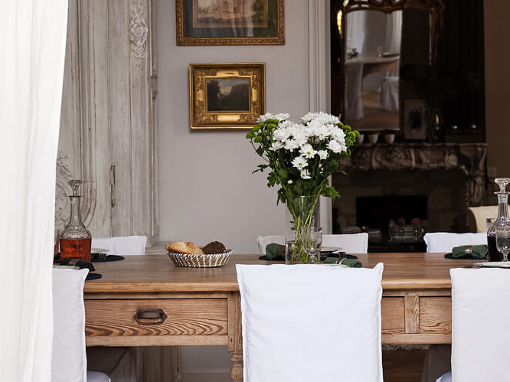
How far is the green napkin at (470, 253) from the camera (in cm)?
387.9
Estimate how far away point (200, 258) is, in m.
3.75
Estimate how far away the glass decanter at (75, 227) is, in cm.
373.4
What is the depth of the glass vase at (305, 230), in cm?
356.1
